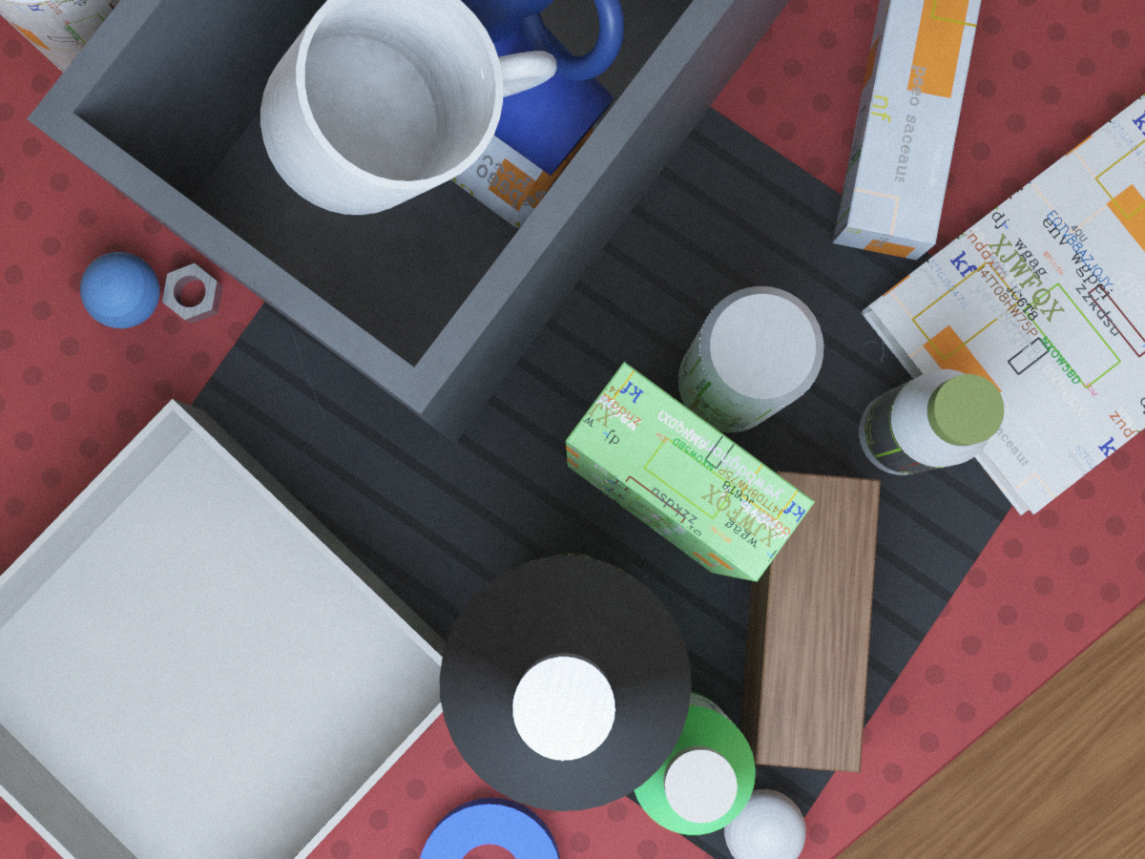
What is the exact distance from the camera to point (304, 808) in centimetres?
72.5

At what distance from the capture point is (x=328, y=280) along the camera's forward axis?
74.7cm

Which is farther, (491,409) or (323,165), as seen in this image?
(491,409)

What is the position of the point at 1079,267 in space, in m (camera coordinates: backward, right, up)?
(-0.728, 0.256, 0.082)

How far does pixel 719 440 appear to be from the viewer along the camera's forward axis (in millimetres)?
559

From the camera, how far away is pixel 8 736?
72.3 cm

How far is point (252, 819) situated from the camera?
725 millimetres

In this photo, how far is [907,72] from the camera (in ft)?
2.350

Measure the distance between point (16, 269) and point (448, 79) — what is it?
285 mm

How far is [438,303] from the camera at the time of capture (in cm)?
74.6

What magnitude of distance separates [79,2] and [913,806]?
131.4cm

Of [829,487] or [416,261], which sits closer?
[829,487]

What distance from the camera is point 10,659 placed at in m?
0.731

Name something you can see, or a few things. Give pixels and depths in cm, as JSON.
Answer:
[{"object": "bottle", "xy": [930, 422], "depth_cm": 62.5}, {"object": "mug", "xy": [387, 100], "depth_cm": 63.0}]

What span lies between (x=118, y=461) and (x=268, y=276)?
0.526ft

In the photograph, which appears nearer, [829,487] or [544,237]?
[544,237]

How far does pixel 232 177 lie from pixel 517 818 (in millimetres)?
358

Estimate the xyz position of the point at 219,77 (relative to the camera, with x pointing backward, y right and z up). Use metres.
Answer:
(-0.684, -0.167, 0.167)
